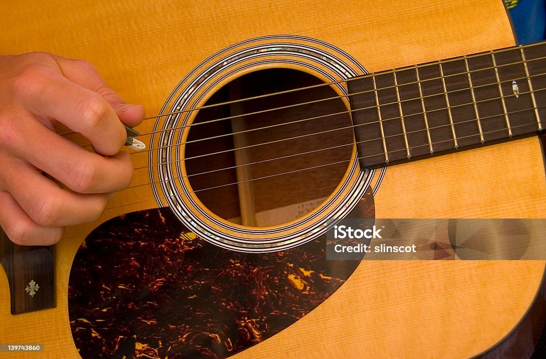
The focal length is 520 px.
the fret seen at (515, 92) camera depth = 274mm
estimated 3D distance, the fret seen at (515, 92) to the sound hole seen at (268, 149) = 162mm
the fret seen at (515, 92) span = 44mm
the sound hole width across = 104mm
